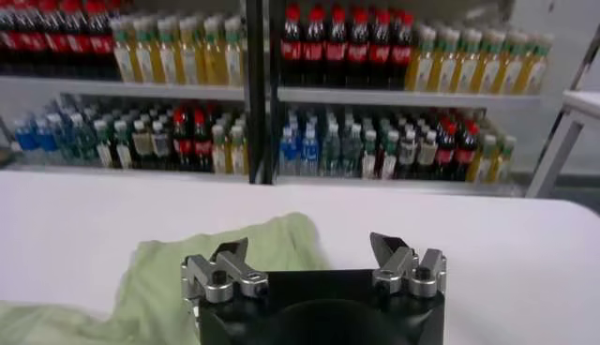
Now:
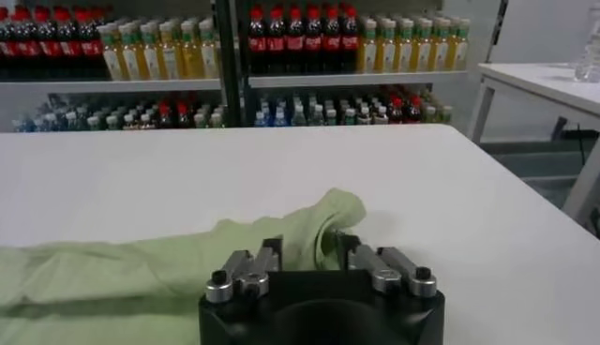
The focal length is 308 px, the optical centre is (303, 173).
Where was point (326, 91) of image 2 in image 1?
[365, 107]
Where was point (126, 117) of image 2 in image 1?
[136, 124]
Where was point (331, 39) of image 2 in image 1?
[379, 50]
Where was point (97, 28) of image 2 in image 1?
[110, 23]
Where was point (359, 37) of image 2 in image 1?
[413, 48]
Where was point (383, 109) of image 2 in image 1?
[433, 134]
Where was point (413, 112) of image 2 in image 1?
[468, 141]
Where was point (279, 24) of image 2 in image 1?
[319, 29]
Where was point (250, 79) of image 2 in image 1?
[279, 90]
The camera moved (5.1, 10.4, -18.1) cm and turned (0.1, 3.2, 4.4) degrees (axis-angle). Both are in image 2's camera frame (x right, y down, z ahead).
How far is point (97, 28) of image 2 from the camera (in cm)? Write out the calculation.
Same point in image 1: (110, 23)
Lens distortion: small
With the camera's turn undone = (110, 23) rotated by (-0.1, -3.2, -4.4) degrees = (74, 34)
Disparity in x = 74 - 97 = -23 px
Pixels from centre = 74 - 303 = -229 px
Depth = (focal length * move right - pixels from centre * move ahead) / disparity = (308 * 5.1 - (-229) * (-18.1)) / (-23) = (1570.8 - 4144.9) / (-23) = -2574.1 / (-23) = 111.9 cm
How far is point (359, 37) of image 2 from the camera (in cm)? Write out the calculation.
Same point in image 1: (413, 48)
Lens distortion: small
With the camera's turn undone = (413, 48) rotated by (-0.1, -3.2, -4.4) degrees = (384, 43)
Disparity in x = 384 - 359 = 25 px
Pixels from centre = 384 - 303 = 81 px
Depth = (focal length * move right - pixels from centre * move ahead) / disparity = (308 * 5.1 - 81 * (-18.1)) / 25 = (1570.8 - (-1466.1)) / 25 = 3036.9 / 25 = 121.5 cm
